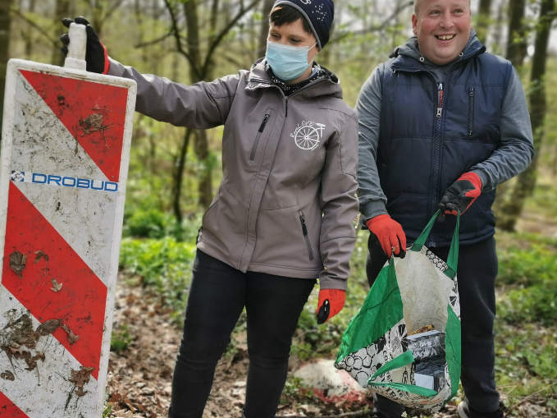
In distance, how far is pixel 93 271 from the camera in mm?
1964

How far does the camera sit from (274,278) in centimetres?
237

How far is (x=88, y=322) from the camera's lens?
6.50ft

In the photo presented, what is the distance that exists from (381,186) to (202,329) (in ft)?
3.67

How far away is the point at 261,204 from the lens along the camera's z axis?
231 centimetres

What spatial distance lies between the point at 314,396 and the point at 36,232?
227 centimetres

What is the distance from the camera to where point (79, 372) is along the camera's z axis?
200cm

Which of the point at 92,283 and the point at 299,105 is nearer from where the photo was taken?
the point at 92,283

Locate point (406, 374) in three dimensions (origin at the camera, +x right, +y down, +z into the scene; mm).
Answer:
(602, 776, 2672)

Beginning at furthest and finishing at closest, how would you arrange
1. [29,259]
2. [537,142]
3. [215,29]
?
[537,142] > [215,29] > [29,259]

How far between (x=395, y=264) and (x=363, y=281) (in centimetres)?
318

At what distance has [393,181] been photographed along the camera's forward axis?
109 inches

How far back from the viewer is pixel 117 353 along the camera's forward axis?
3787 millimetres

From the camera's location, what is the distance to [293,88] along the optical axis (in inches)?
94.7

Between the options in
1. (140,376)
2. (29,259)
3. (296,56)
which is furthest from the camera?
(140,376)

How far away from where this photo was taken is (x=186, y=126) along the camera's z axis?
2.40 metres

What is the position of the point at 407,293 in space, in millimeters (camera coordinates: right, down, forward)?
(614, 403, 2710)

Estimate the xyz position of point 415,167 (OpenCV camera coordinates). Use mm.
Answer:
(648, -194, 2695)

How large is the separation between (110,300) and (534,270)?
6091 millimetres

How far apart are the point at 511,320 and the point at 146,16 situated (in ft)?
22.6

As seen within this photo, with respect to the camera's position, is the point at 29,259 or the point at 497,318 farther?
the point at 497,318

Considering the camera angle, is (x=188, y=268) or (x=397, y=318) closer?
(x=397, y=318)

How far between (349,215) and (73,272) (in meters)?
1.11
